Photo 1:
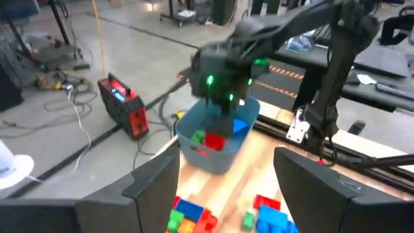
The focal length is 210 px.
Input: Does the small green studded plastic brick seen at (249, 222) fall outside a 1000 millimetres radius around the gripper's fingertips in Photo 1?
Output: No.
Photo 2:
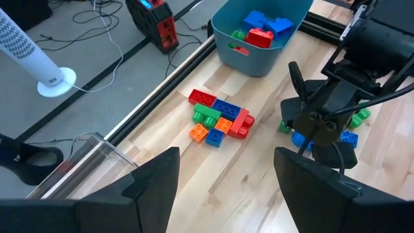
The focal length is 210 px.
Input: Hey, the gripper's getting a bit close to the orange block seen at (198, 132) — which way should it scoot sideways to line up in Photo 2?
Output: Left.
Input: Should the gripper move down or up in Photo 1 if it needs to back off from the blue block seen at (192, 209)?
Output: Up.
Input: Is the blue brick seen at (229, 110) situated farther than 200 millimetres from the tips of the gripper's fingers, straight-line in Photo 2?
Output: Yes.
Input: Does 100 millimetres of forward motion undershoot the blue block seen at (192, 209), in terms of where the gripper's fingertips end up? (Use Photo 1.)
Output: Yes.
